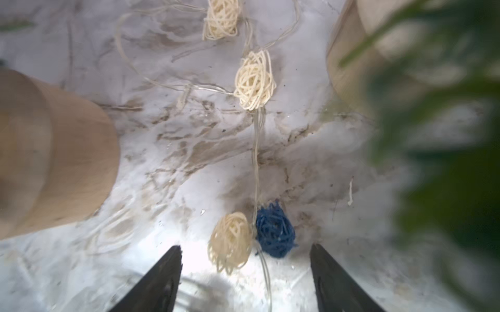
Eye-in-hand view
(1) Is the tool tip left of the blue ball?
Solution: yes
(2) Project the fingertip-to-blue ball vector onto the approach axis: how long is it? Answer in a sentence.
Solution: Moving straight along its axis, the tool tip reaches the level of the blue ball after 18 millimetres.
